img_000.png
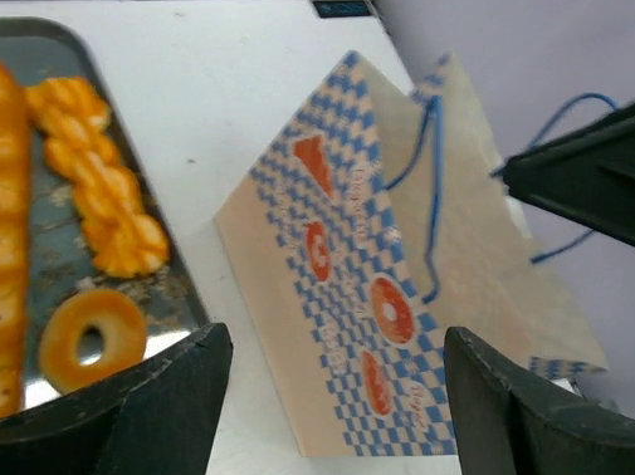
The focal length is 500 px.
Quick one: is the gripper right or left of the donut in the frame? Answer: Right.
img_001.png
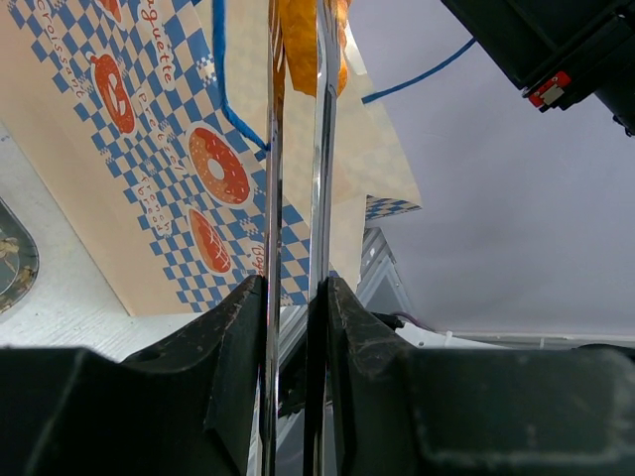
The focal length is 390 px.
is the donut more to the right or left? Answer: Left.
